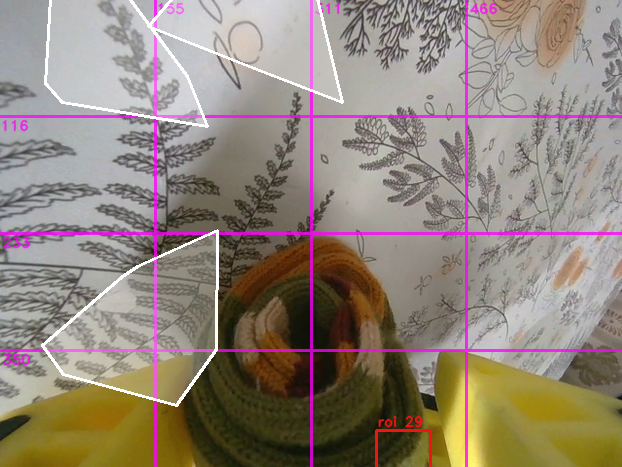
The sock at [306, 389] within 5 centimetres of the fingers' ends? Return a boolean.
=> True
